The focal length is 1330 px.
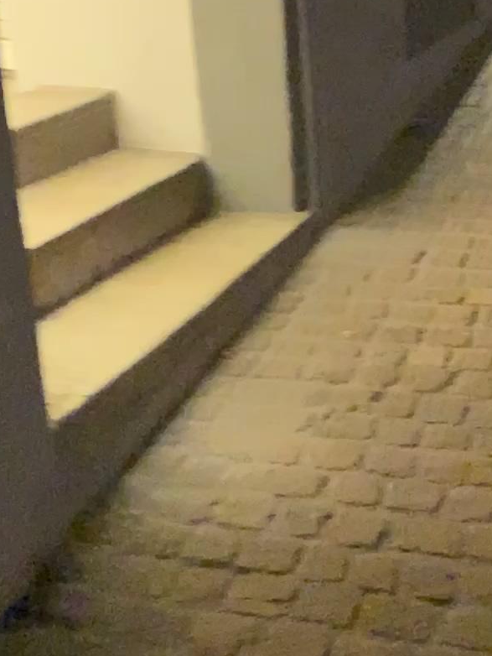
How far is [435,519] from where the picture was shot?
2.27 metres

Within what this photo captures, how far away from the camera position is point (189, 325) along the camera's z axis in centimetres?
280

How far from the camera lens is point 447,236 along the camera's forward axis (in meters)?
3.38

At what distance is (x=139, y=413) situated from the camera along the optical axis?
256cm

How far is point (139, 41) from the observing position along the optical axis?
3.55 metres

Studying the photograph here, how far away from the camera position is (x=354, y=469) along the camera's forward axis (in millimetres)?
2427

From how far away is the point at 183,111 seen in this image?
350 cm

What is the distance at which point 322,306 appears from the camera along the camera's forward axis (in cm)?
306

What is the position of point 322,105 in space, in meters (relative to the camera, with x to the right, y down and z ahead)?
(0.20, -0.58, 3.46)

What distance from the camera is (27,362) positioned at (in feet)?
6.99
